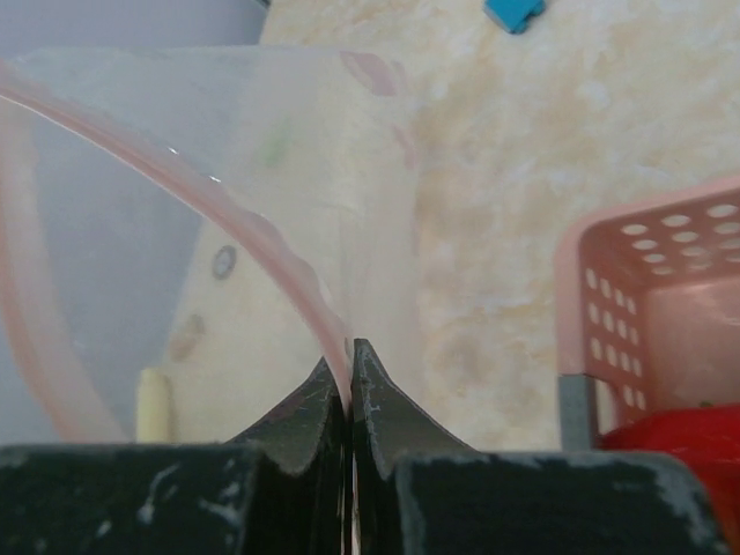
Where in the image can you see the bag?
[222, 174]

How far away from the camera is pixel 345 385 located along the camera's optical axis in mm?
104

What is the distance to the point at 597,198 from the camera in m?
0.290

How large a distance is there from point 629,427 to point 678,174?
155 mm

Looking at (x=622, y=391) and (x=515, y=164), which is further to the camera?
(x=515, y=164)

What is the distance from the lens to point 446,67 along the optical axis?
1.335 feet

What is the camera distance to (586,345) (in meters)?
0.189

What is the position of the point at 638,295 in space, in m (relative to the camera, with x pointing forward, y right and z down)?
(0.246, 0.132, 0.009)

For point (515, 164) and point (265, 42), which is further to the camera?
point (265, 42)

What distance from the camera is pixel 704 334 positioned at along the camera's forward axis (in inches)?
9.18

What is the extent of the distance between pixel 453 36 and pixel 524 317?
0.827 feet

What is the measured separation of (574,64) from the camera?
1.075 feet

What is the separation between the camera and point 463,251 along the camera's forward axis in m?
0.341

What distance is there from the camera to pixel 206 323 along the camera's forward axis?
536mm

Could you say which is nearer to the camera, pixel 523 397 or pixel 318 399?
pixel 318 399

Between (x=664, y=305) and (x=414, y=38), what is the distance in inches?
12.59

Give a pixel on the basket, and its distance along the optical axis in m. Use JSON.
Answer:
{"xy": [683, 237], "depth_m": 0.203}

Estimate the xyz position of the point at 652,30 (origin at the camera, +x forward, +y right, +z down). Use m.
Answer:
(0.298, 0.169, -0.148)

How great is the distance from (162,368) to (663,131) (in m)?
0.524
